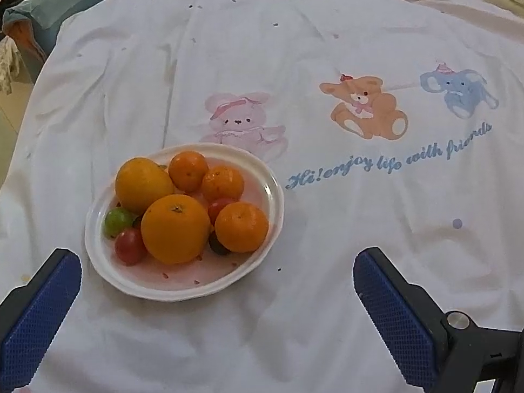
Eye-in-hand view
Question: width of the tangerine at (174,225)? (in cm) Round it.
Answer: 6 centimeters.

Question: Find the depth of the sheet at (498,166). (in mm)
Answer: 268 millimeters.

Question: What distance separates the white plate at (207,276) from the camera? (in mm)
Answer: 280 millimeters.

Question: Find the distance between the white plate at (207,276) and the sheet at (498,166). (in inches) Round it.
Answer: 13 inches.

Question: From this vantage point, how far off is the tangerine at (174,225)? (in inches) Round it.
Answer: 11 inches.

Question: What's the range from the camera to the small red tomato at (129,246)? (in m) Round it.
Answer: 0.29 meters.

